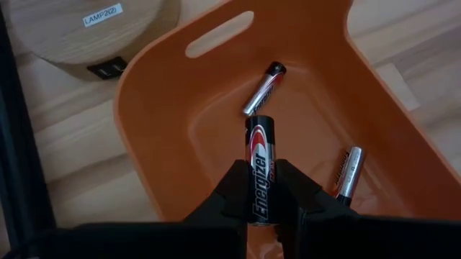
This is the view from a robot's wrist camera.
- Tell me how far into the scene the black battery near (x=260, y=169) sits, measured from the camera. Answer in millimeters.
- 98 millimeters
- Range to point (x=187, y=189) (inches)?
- 5.8 inches
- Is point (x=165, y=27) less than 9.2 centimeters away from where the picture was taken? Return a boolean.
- false
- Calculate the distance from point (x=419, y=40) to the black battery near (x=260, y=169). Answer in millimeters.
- 194 millimeters
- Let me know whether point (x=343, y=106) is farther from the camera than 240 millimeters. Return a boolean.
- false
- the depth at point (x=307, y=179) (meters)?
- 0.083 meters
